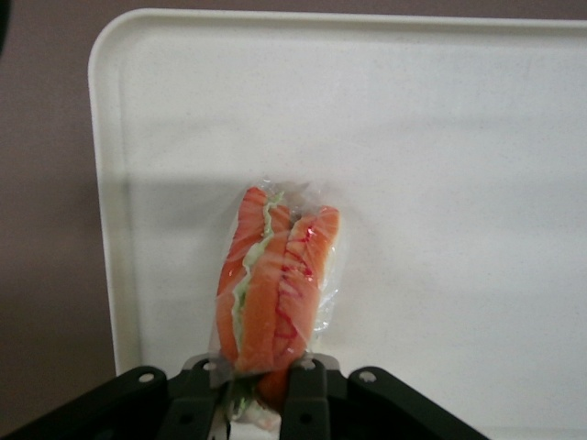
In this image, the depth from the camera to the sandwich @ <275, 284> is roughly 5 inches.
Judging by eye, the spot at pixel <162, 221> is 8 inches from the camera.
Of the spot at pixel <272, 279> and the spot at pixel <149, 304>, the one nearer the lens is the spot at pixel <272, 279>.
